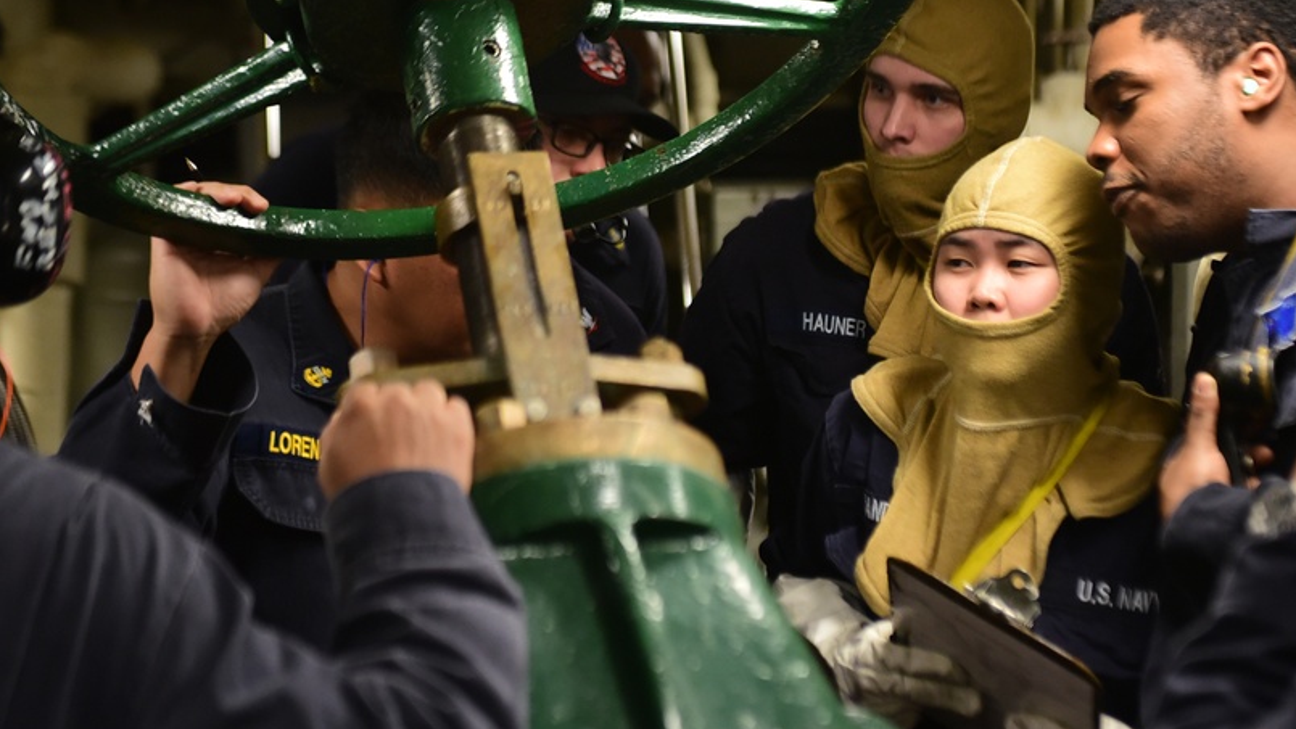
* **larger item between the white work glove at (x=875, y=657) and the eyeglasses at (x=586, y=140):** the white work glove
* **range the white work glove at (x=875, y=657) to the clipboard at (x=992, y=662):** 0.18 meters
* **the white work glove at (x=875, y=657) measured width:** 0.10 meters
* **larger camera distance the yellow lanyard at (x=1027, y=502) or the eyeglasses at (x=586, y=140):** the eyeglasses
* **3D dist the eyeglasses at (x=586, y=140) to the yellow lanyard at (x=1027, y=502):** 0.96 meters
